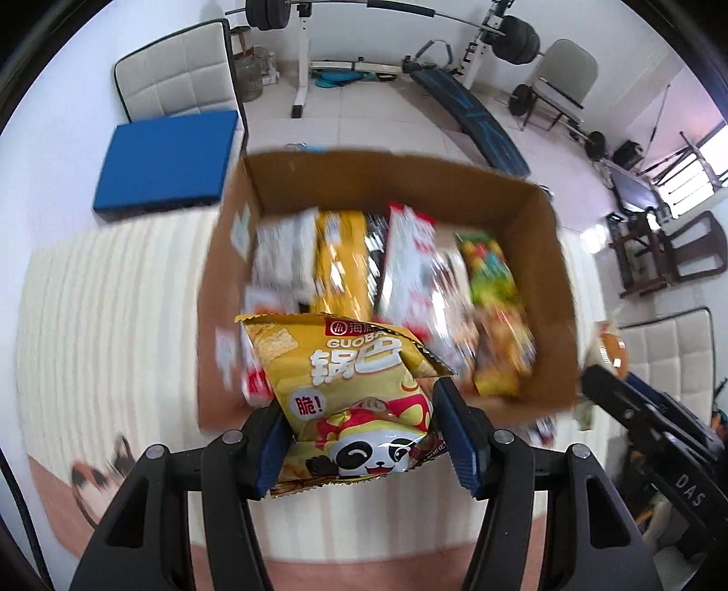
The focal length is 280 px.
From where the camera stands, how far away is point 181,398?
0.255m

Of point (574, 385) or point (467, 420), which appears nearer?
point (467, 420)

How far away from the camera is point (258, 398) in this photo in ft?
0.825

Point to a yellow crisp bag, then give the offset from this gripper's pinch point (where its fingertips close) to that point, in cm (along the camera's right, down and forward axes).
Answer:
(360,400), offset (-0.2, -0.4, -4.3)

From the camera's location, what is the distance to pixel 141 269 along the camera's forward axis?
0.917 feet

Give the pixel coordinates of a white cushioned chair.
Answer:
[178,75]

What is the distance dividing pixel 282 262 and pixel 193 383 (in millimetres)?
171

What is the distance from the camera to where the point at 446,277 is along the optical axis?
28.2 cm

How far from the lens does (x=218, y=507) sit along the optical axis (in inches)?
1.71

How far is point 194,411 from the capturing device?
0.832 feet

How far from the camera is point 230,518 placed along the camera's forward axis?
0.041 metres

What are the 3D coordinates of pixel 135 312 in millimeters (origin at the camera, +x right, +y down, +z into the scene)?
(-296, 5, 267)

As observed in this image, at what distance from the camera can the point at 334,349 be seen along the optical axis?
0.302 ft

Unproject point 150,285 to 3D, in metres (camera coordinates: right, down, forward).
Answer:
(-0.276, -0.028, 0.277)

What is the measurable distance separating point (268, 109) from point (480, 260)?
5.200 ft

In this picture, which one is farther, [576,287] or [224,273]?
[576,287]

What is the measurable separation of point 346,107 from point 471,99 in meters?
0.708

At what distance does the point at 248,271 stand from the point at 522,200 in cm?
31.4

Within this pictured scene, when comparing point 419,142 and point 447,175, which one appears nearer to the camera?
point 447,175
